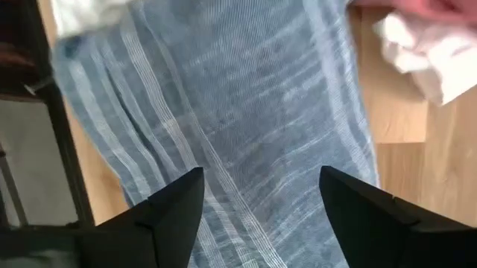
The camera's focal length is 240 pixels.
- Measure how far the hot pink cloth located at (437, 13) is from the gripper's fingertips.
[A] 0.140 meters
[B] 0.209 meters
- A
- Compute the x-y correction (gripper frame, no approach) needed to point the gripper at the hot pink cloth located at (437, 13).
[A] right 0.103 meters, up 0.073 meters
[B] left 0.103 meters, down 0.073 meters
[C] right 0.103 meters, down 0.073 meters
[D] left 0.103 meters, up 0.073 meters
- A
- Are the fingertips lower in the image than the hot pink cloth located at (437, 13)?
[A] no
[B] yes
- B
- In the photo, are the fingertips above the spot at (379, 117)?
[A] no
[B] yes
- A
